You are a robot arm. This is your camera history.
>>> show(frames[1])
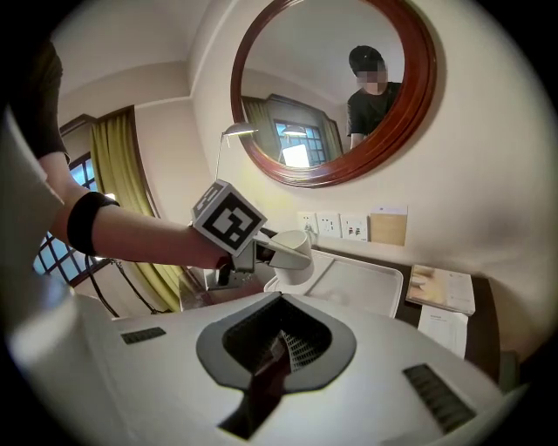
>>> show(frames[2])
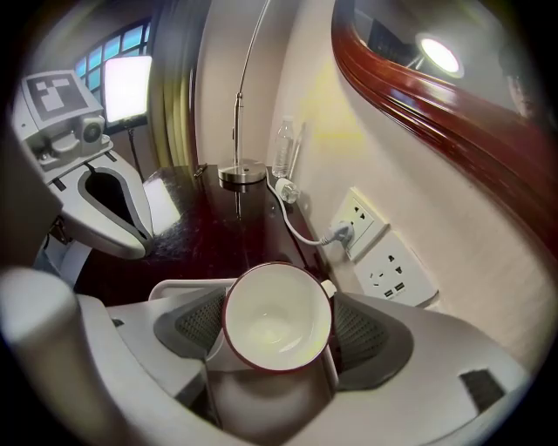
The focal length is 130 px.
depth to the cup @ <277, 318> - 9.2cm
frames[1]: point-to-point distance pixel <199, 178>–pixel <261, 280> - 118.4cm
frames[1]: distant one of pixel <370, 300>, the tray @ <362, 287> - The tray @ <362, 287>
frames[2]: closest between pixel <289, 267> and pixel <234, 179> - Pixel <289, 267>
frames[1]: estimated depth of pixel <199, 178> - 110.8cm
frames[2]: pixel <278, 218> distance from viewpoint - 32.7cm
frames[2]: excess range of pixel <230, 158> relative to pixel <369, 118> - 83.8cm
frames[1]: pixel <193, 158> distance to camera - 104.5cm
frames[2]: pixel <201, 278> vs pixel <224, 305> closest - Pixel <224, 305>
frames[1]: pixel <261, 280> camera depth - 43.3cm
